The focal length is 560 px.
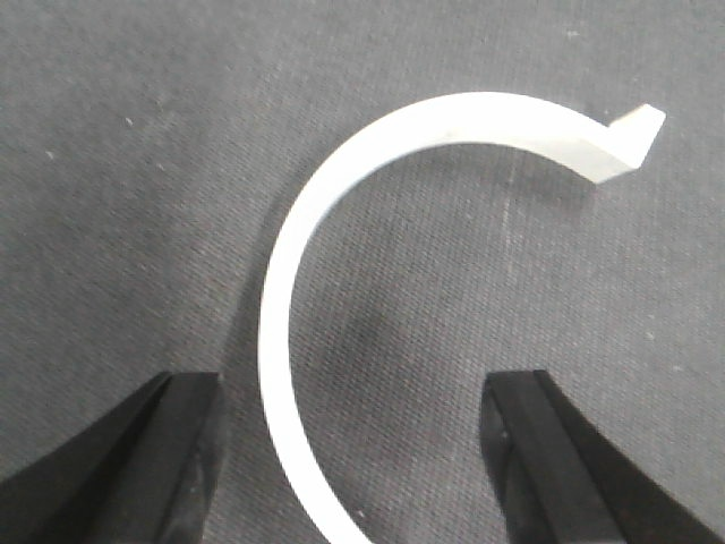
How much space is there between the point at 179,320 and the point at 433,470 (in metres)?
0.091

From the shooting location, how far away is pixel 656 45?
0.231 metres

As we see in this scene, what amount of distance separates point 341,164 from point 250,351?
6.7 centimetres

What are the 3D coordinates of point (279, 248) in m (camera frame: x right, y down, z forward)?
(-0.022, 0.001, 0.174)

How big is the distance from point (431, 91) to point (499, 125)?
1.09 inches

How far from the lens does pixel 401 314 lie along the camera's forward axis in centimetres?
18.5

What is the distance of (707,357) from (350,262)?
0.129 metres

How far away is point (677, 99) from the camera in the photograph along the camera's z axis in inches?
8.86

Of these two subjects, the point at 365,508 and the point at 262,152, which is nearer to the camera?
the point at 365,508

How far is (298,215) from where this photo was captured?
0.581ft

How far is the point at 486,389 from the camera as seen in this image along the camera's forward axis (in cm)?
10.2

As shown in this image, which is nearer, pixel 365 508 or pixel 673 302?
pixel 365 508

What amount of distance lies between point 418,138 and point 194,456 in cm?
13.9

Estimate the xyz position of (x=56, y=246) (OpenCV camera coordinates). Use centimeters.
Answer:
(-8.9, 0.0, 17.1)

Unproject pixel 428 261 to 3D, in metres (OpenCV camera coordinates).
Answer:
(0.027, 0.005, 0.190)

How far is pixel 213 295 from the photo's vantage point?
17.6cm

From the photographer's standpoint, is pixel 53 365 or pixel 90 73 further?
pixel 90 73

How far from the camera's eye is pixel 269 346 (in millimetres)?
165

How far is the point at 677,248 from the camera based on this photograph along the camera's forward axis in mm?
206

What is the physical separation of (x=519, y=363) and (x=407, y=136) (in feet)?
0.277

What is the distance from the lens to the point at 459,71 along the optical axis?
0.687 feet
